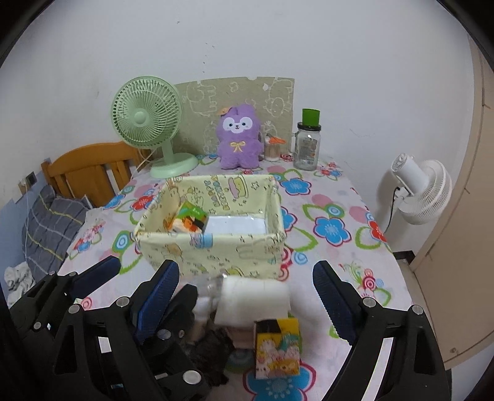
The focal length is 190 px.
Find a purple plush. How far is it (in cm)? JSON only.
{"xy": [239, 137], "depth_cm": 53.4}
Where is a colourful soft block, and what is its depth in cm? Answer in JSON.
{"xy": [189, 217], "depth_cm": 32.4}
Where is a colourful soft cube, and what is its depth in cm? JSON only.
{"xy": [278, 345], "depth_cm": 16.5}
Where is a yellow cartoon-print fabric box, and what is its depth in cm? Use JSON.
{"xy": [209, 253], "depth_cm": 22.8}
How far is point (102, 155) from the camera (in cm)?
66.5
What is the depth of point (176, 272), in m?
0.11
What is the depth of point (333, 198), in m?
0.43
